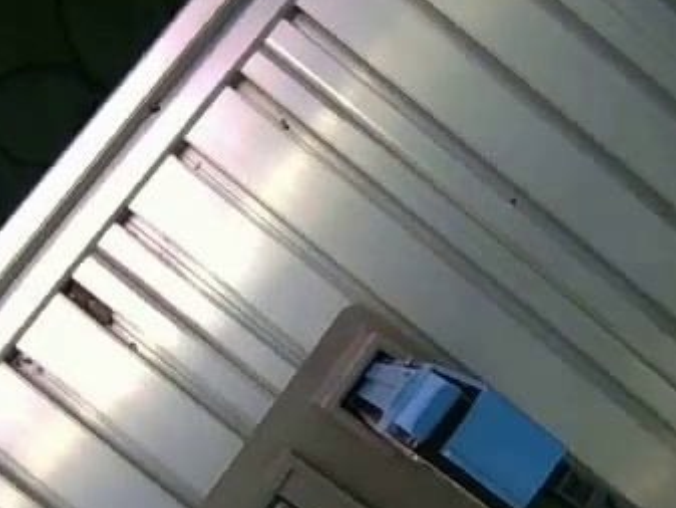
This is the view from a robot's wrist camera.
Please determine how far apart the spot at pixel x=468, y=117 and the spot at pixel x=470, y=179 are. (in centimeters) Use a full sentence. As the crow flies, the spot at pixel x=468, y=117 to the spot at pixel x=470, y=179 is 2.9 cm.
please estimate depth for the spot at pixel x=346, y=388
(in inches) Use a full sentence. From where the picture was taken, the spot at pixel x=346, y=388 is about 12.3 in away.
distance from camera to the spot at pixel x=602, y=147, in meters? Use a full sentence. Measured from the camera, the spot at pixel x=602, y=147 is 0.381 m away.
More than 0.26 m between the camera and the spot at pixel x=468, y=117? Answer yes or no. Yes
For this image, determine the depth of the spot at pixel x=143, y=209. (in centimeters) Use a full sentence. From where the picture was taken, the spot at pixel x=143, y=209 is about 35.8 cm away.
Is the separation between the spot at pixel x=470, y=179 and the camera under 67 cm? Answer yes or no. Yes
